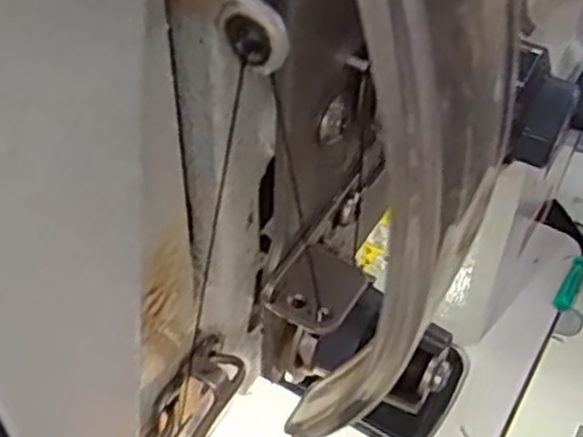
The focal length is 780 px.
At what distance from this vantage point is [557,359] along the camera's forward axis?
51.2 centimetres

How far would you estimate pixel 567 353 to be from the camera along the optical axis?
51.5 cm

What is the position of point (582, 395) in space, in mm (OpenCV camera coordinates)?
(183, 111, 493)

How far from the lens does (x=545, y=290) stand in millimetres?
552

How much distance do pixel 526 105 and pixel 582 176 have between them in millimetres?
520

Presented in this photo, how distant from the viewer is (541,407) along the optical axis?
0.49 metres

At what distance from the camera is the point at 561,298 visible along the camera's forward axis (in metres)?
0.54

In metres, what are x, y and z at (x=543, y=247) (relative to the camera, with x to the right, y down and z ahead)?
(0.187, 0.021, 0.582)

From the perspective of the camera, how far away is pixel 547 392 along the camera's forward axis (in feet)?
1.62

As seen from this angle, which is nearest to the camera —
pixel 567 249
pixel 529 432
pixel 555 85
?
pixel 555 85

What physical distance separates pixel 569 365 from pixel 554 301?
0.05 metres

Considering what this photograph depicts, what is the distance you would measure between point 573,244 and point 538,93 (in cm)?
48.9

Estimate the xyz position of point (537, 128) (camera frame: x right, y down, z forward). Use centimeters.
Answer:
(4.0, -1.5, 12.7)

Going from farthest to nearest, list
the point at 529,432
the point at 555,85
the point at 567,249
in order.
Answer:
the point at 567,249
the point at 529,432
the point at 555,85

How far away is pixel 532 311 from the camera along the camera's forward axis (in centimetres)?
54.0

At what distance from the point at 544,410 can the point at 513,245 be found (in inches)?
5.67

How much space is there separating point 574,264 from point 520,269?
37 millimetres

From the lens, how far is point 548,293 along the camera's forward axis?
0.55 metres

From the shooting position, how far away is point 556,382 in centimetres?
50.1

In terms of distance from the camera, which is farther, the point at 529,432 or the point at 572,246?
the point at 572,246
